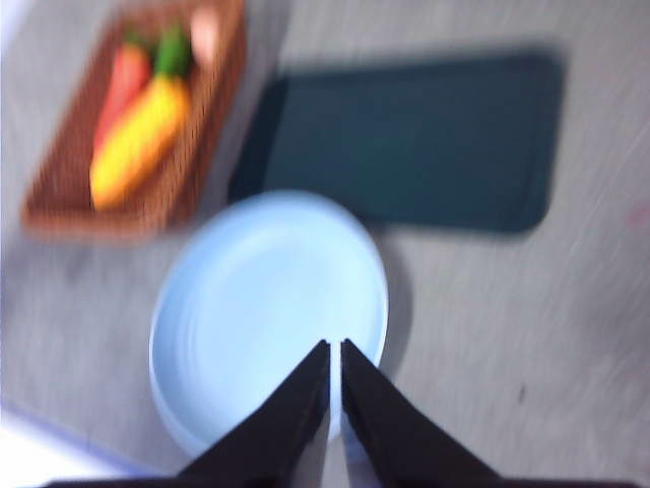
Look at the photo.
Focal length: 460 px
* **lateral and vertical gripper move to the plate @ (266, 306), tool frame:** left 5.4 cm, down 10.9 cm
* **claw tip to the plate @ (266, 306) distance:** 25.1 cm
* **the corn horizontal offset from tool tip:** left 19.0 cm
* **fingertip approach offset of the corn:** 35.3 cm
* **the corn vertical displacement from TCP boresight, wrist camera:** up 0.4 cm
